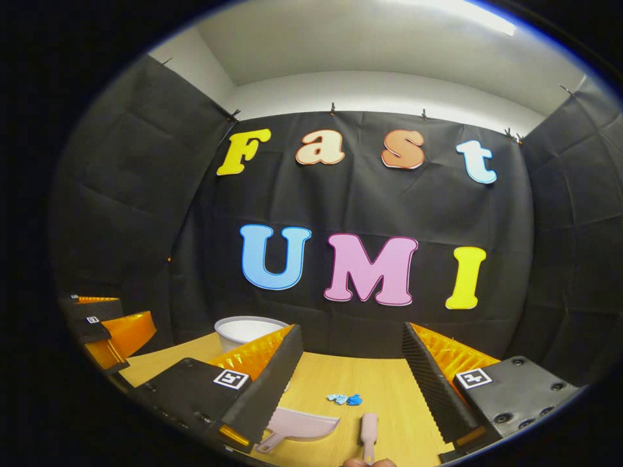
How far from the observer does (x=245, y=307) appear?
87.2 cm

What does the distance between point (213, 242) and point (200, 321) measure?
0.48m

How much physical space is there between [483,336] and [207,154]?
173.0 cm

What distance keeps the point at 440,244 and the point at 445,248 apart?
0.03 meters

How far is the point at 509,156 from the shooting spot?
72.6 cm

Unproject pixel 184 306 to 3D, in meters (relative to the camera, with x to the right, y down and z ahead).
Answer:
(-0.669, 0.401, 0.856)

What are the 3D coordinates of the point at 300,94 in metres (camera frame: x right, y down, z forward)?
(-0.136, -1.107, 1.161)

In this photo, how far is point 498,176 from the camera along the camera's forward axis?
724 millimetres

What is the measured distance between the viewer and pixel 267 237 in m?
0.89

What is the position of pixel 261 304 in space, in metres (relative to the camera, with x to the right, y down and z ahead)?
(-0.231, 0.350, 0.857)

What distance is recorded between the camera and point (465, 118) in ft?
2.81

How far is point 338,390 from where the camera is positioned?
1.571 ft

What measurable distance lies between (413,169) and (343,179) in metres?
0.33

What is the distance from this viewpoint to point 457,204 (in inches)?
29.50

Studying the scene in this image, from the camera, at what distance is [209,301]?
91.8 centimetres

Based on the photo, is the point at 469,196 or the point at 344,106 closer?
the point at 469,196

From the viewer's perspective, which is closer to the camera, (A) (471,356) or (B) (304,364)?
(A) (471,356)

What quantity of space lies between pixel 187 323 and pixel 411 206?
126.1 centimetres

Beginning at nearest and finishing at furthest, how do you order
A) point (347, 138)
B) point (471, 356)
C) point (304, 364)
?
point (471, 356)
point (304, 364)
point (347, 138)

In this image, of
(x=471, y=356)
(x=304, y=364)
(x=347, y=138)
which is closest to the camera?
(x=471, y=356)

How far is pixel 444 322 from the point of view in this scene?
662 millimetres

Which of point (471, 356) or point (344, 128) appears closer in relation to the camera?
point (471, 356)

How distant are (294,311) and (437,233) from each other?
0.71 meters
